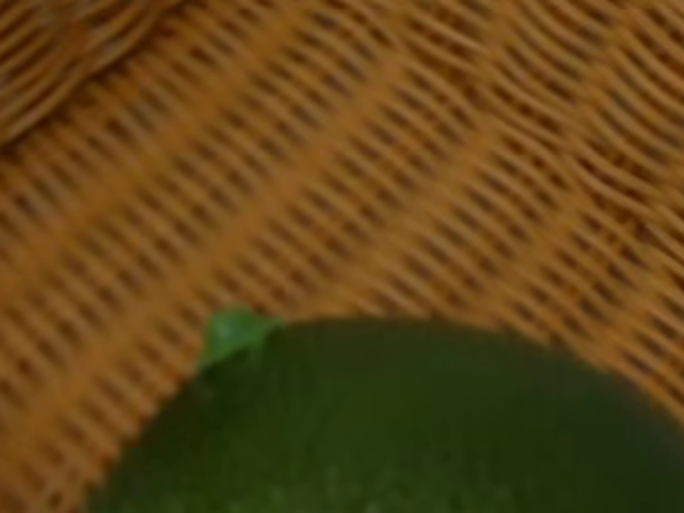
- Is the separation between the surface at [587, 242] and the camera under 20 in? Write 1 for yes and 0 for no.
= 1
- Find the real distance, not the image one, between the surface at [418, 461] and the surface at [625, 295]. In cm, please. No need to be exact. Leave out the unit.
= 20
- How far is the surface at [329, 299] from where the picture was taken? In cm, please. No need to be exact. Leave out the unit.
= 28
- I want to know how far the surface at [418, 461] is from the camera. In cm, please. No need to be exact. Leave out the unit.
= 9
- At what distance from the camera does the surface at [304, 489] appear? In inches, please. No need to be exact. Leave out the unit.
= 4
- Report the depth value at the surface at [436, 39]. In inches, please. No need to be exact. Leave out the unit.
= 12
